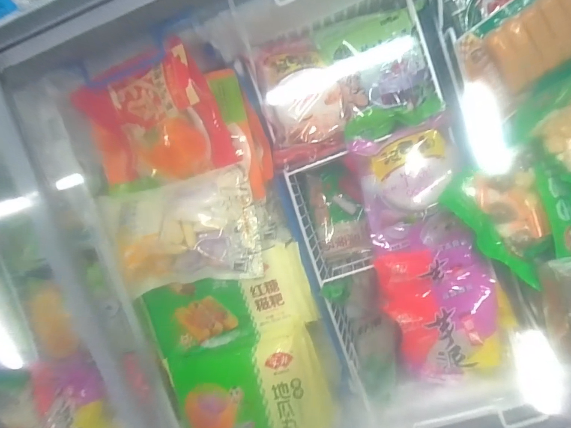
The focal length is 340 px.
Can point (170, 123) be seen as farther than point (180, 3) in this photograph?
Yes

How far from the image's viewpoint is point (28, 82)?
501 millimetres

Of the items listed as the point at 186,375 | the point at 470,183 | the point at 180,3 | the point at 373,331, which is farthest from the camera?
the point at 373,331

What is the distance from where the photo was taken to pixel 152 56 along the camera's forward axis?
52.3 centimetres

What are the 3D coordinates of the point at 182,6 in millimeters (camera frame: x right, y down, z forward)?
(-135, -274, 461)

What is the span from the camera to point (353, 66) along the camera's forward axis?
558mm

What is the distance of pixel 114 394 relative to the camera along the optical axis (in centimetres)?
58.1

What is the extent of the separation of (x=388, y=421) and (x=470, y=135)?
46.0 cm

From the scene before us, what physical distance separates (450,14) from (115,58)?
51.2 cm

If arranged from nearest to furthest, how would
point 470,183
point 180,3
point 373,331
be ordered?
point 180,3
point 470,183
point 373,331

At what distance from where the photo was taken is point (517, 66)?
19.60 inches

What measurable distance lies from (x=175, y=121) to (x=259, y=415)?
0.457 metres

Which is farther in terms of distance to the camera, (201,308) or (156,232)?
(201,308)

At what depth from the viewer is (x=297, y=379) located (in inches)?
19.93

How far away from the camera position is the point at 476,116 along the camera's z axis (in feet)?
1.683

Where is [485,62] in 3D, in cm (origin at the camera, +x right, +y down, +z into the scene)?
(30.9, -23.5, 51.2)

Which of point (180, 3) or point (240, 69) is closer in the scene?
point (180, 3)

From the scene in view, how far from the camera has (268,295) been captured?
57.4 centimetres

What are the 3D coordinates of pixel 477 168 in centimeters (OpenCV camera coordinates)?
(29.7, -7.0, 51.2)

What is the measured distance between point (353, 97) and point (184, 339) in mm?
497

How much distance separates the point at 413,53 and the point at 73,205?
572 mm

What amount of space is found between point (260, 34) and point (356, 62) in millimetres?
164

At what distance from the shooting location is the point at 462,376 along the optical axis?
0.540 m
